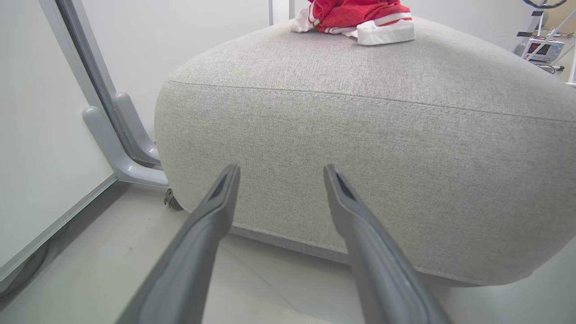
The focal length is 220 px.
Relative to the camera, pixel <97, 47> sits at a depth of 17.2 in.
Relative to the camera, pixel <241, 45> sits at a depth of 12.8 in.
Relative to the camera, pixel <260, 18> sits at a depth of 47.0 in.
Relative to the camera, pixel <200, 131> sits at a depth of 10.6 in.
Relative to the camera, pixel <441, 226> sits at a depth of 9.2 in.
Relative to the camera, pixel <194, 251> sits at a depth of 2.5 in.
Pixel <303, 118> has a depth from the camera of 9.1 in.
